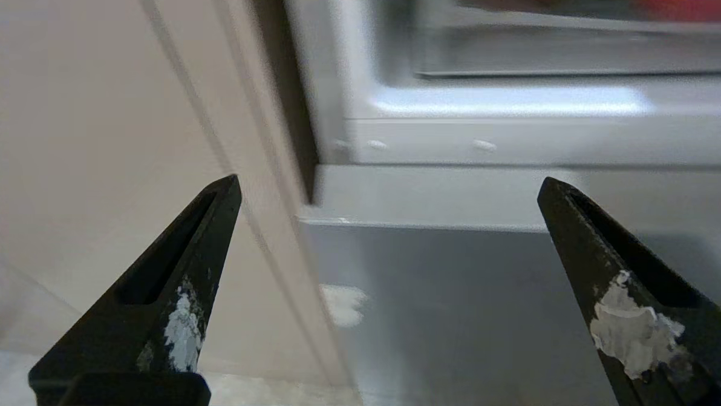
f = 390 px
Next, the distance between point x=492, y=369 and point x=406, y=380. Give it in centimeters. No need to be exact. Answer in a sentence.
From point x=492, y=369 to point x=406, y=380 it is 10 centimeters.
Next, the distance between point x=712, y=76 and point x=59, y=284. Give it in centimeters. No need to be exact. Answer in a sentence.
From point x=712, y=76 to point x=59, y=284 it is 63 centimeters.
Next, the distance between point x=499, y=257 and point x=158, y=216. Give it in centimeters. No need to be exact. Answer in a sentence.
From point x=499, y=257 to point x=158, y=216 it is 29 centimeters.
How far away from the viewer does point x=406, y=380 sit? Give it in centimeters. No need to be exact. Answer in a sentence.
The distance from the camera to point x=406, y=380 is 47 centimeters.
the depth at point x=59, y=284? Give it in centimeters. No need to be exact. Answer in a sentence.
Point x=59, y=284 is at a depth of 44 centimeters.
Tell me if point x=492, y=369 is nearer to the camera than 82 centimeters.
yes
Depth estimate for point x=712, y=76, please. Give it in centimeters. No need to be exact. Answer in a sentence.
The range from the camera to point x=712, y=76 is 29 centimeters.
